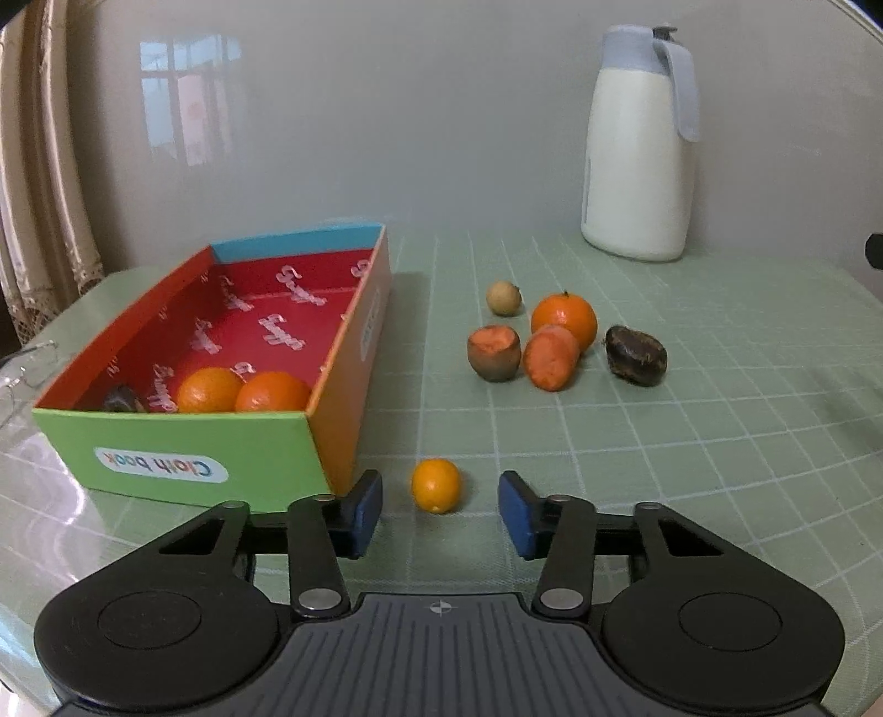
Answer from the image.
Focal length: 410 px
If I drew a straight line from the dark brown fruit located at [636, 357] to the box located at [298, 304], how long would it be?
around 26.6 cm

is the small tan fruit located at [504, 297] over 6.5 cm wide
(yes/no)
no

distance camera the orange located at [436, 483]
around 16.2 cm

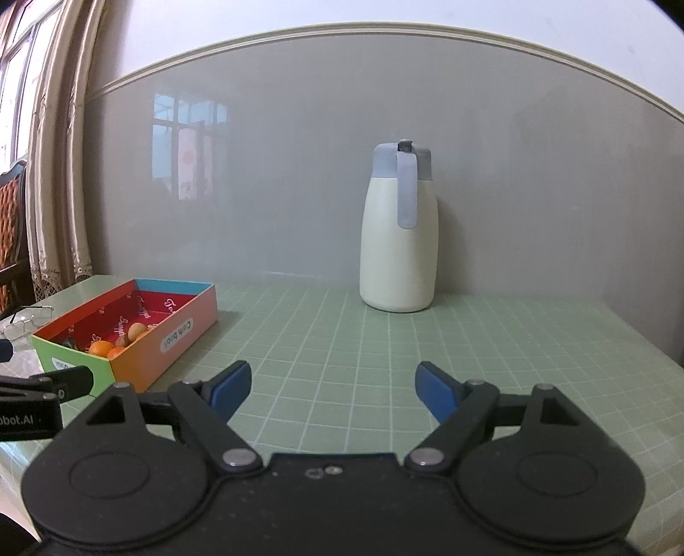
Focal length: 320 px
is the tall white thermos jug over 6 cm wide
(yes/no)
yes

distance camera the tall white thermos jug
around 51.0 cm

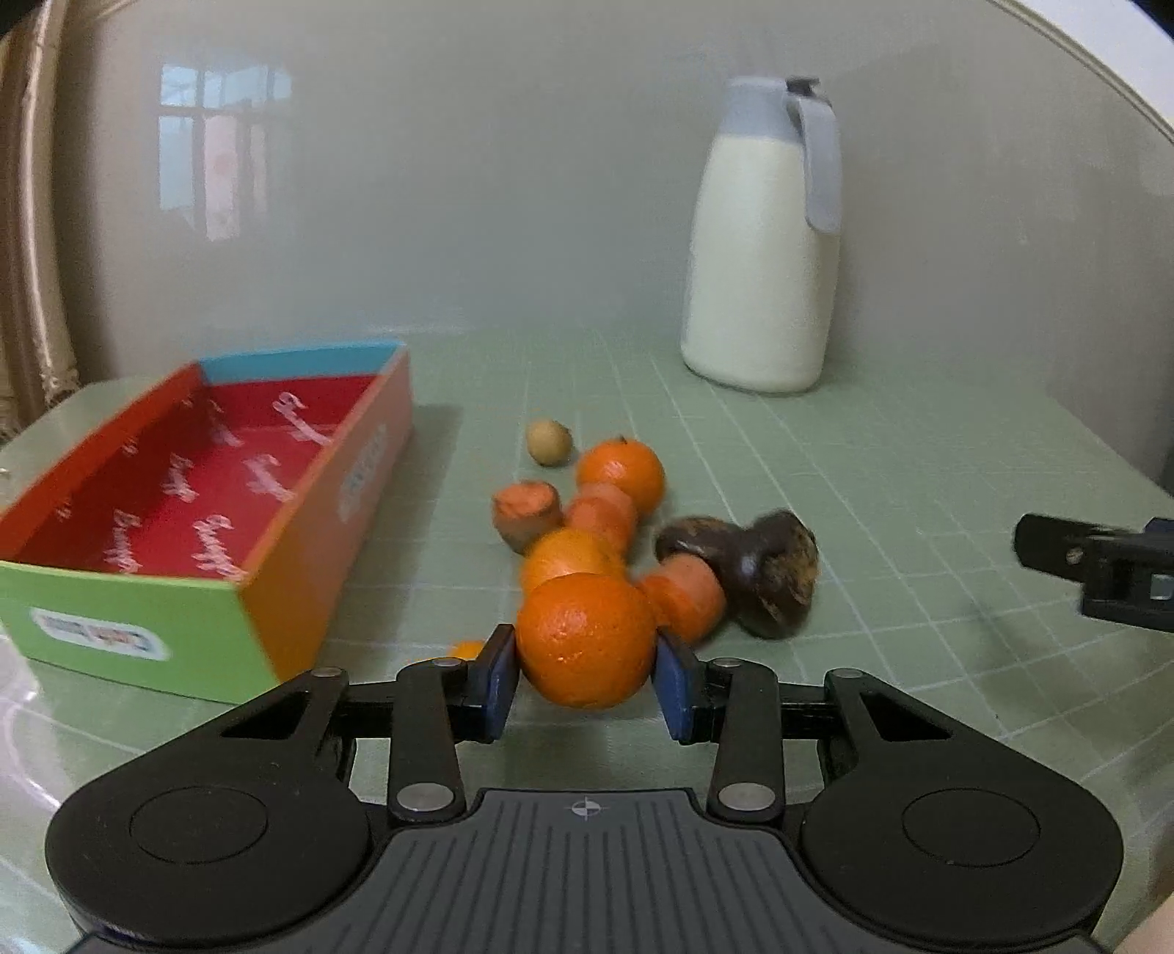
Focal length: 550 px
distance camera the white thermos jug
around 38.0 cm

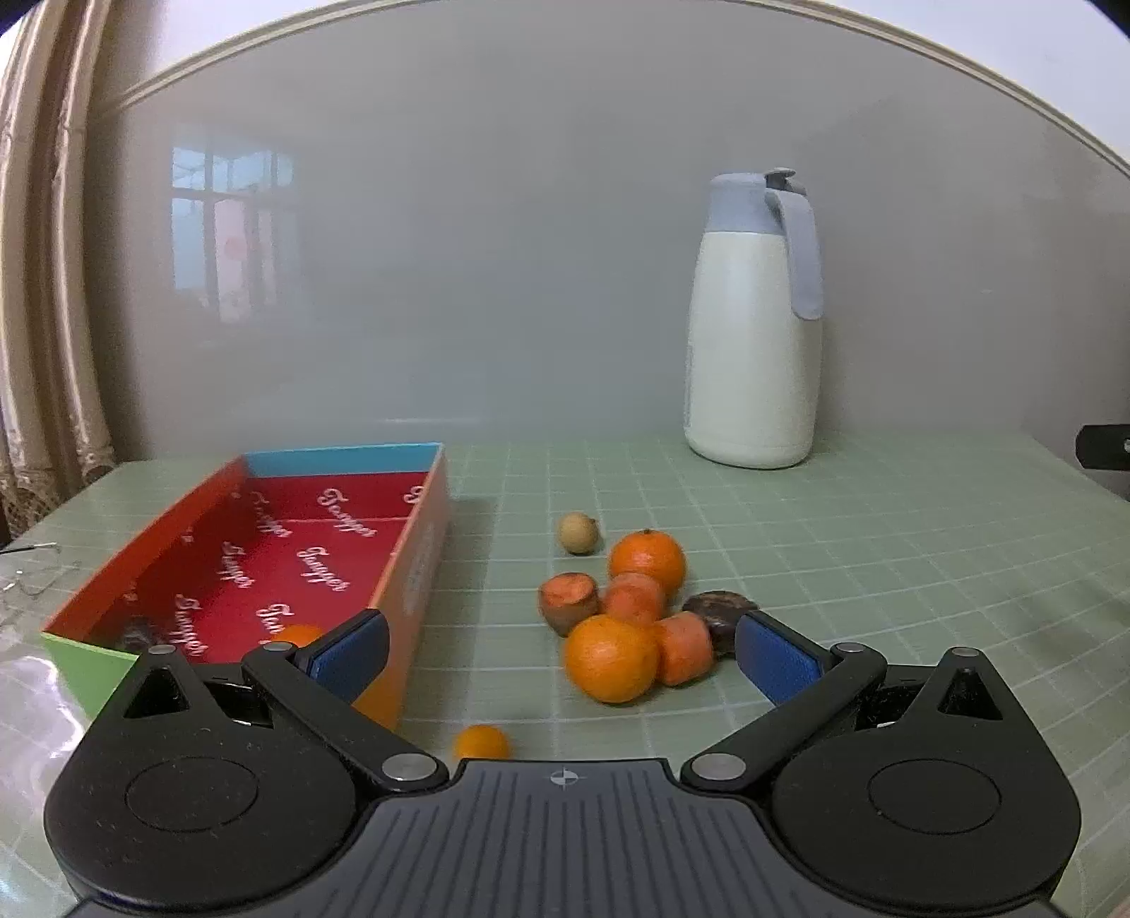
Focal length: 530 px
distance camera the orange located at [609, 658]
around 20.6 cm

